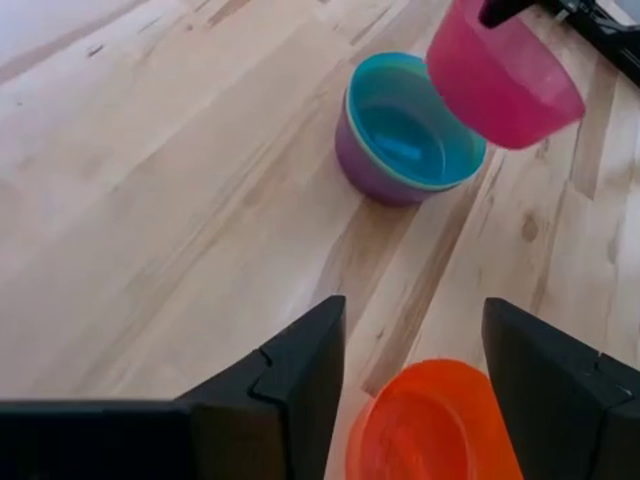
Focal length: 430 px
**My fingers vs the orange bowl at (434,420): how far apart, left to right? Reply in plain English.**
In the left-right direction, the orange bowl at (434,420) is displaced from the claw by 25 mm right.

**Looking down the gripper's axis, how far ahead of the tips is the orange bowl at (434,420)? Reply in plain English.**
To be level with the orange bowl at (434,420), the gripper must still advance 147 mm.

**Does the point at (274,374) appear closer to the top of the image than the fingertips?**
No.

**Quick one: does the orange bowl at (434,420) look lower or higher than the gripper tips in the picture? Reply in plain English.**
The orange bowl at (434,420) is lower in the picture.

